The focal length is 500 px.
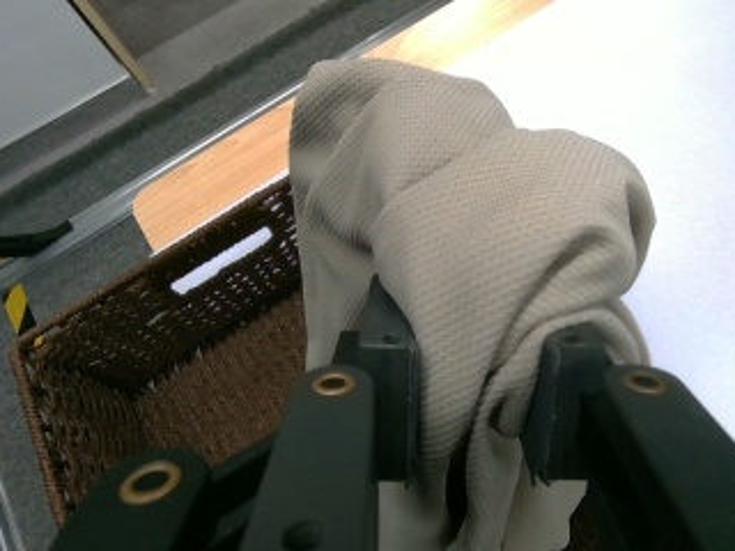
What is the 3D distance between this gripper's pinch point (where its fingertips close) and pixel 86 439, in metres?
0.309

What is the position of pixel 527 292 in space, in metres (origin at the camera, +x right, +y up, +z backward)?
(0.026, -0.003, -0.078)

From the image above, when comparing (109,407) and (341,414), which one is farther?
(109,407)

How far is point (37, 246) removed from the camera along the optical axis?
4.070 feet

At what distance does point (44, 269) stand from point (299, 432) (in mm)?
1404

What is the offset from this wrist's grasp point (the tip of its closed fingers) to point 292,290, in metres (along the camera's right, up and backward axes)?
(-0.083, -0.005, -0.325)

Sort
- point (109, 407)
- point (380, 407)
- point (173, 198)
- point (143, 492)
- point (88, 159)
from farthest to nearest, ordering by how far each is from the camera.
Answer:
1. point (88, 159)
2. point (173, 198)
3. point (109, 407)
4. point (380, 407)
5. point (143, 492)

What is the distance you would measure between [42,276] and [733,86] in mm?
1380

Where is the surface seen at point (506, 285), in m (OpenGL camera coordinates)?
(0.022, -0.002, -0.078)

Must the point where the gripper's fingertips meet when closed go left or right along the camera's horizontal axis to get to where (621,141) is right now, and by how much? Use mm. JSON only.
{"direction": "right", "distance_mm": 218}

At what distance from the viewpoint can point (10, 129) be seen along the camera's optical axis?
132.2 cm

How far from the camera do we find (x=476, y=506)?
90 millimetres

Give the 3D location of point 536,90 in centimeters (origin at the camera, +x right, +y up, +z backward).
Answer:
(16.9, 18.6, -48.6)

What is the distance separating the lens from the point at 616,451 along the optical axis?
0.208 feet

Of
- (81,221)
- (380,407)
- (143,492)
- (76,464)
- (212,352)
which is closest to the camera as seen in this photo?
(143,492)

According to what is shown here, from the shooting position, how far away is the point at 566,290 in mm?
79

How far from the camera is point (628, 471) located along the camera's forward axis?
0.195 feet

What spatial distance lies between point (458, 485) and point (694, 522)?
50mm

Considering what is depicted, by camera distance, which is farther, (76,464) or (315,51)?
(315,51)

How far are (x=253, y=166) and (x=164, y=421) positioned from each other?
0.855 feet

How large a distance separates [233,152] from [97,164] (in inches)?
40.28

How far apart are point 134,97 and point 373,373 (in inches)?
62.34

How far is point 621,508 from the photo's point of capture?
0.063 meters

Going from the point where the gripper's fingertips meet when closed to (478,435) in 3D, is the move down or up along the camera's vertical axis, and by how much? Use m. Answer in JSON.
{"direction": "down", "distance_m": 0.020}

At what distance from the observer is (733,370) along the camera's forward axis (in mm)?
352

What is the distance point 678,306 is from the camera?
0.378 metres
